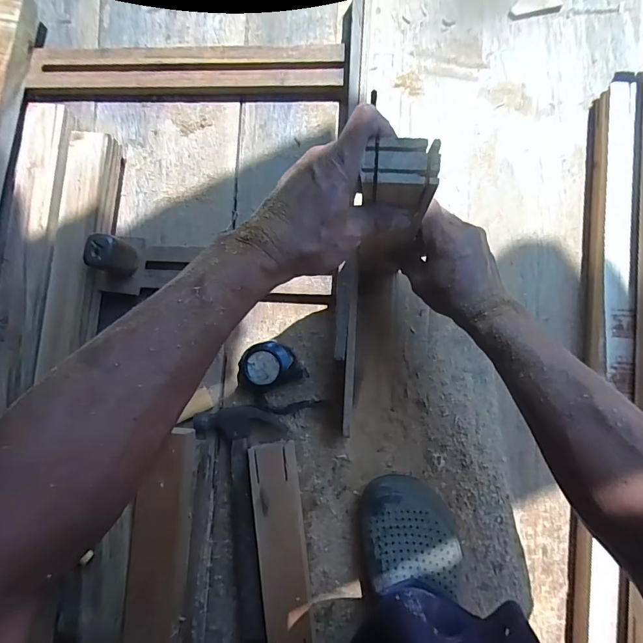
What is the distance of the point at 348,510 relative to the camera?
50.3 cm

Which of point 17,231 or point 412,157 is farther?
point 17,231

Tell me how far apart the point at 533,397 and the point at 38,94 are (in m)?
0.722

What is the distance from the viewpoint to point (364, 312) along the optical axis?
515mm

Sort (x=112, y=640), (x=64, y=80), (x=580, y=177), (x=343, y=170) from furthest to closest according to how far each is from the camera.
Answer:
1. (x=64, y=80)
2. (x=580, y=177)
3. (x=112, y=640)
4. (x=343, y=170)

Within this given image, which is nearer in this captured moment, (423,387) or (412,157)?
(412,157)

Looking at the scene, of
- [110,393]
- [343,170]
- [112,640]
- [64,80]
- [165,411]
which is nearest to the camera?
[110,393]

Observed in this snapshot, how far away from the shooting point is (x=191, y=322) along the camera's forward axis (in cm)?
24.0

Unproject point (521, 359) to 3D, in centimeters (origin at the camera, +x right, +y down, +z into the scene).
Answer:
(16.8, 3.2, 34.3)

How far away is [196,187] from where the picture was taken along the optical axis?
21.95 inches

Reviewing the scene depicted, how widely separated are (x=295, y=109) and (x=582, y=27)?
0.392 metres

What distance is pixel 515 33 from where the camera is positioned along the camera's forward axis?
1.785ft

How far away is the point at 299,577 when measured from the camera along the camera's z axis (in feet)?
1.552

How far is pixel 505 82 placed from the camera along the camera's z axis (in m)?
0.537

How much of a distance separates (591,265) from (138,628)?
26.40 inches

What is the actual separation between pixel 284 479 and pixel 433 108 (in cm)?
51.0

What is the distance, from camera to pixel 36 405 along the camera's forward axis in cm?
20.6

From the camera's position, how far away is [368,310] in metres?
0.515

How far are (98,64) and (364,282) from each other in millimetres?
476

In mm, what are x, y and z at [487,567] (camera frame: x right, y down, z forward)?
(196, 290, 483)

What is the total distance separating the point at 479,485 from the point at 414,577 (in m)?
0.130

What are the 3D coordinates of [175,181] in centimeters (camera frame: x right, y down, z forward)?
(-19.9, -19.1, 56.0)

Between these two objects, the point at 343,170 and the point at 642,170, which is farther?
the point at 642,170
